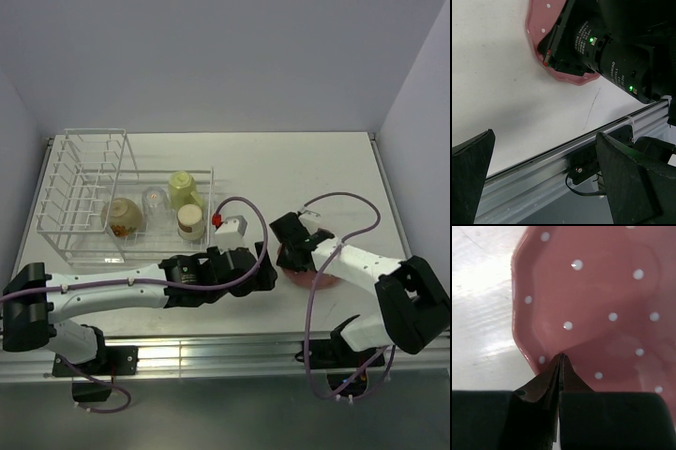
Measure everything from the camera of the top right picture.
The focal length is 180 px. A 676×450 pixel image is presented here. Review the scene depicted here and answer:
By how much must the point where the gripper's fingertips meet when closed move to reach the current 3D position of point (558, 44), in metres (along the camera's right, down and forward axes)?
(0.010, -0.092, 0.050)

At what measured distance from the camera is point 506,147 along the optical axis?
29.4cm

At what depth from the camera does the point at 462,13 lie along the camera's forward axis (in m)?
0.241

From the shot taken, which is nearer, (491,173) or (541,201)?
(491,173)

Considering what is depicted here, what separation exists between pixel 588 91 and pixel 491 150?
0.917 feet

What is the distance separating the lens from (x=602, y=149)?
13.0cm

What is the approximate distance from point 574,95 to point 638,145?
0.146m

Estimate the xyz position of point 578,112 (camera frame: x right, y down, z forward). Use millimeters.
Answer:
(30, 1, 376)

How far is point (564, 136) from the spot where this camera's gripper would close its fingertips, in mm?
216

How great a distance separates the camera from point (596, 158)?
1.302 ft

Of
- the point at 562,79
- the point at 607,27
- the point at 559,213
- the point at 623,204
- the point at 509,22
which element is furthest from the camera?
the point at 559,213

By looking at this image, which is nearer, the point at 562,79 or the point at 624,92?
the point at 562,79

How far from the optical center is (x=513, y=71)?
0.953 ft

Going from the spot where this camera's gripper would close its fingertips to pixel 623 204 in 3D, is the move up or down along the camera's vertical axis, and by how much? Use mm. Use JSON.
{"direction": "down", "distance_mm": 28}

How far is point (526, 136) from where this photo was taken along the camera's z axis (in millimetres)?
314

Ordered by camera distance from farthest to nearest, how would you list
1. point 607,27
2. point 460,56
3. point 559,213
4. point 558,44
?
point 559,213 → point 460,56 → point 558,44 → point 607,27

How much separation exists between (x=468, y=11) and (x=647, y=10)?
0.798ft

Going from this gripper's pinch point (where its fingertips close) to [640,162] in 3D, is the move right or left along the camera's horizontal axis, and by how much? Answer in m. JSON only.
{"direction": "right", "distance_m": 0.051}

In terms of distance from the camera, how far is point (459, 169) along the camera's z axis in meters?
0.091

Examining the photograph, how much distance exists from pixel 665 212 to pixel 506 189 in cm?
28.6

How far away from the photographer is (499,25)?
27.1 centimetres

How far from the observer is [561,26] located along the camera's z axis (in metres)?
0.195

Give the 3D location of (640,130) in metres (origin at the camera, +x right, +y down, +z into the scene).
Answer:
(0.204, 0.050, 0.502)

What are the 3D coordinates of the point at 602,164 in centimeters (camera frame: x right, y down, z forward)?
(2.7, 3.7, 13.2)

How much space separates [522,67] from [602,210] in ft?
1.242

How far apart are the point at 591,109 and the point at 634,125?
0.523 ft

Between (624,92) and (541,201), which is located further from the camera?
(624,92)
